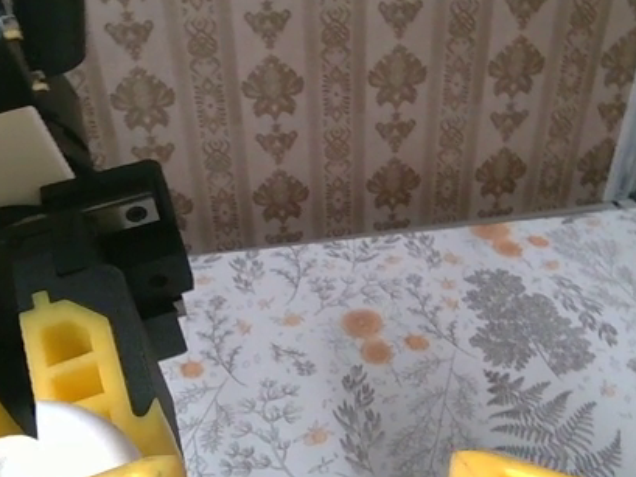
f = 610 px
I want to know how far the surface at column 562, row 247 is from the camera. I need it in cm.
66.9 centimetres.
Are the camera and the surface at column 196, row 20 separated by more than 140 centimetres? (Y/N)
N.
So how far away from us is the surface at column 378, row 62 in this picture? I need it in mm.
681 millimetres.
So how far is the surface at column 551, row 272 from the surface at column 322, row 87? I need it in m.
0.318 metres.
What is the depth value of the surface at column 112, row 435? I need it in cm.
11.4 centimetres.
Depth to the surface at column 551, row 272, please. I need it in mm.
635 millimetres.
